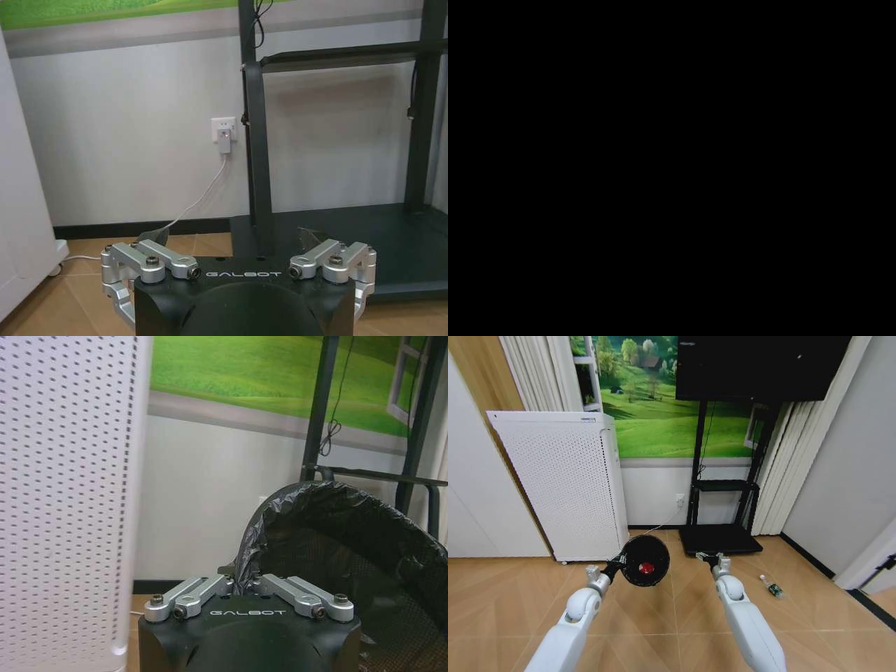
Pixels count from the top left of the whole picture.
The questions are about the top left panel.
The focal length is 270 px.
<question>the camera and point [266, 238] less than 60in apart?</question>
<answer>Yes.</answer>
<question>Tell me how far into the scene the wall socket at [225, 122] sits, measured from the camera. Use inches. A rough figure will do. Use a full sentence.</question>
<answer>The distance from the camera to the wall socket at [225, 122] is 37in.</answer>
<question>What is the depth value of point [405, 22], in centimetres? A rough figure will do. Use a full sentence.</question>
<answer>Measured from the camera, point [405, 22] is 86cm away.</answer>
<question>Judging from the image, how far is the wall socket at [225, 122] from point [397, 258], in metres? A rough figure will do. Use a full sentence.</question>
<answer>The actual distance between the wall socket at [225, 122] and point [397, 258] is close to 0.64m.</answer>
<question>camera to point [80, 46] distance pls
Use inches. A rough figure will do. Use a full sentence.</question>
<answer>The camera is separated from point [80, 46] by 36in.</answer>
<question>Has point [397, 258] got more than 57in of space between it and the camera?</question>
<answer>No.</answer>
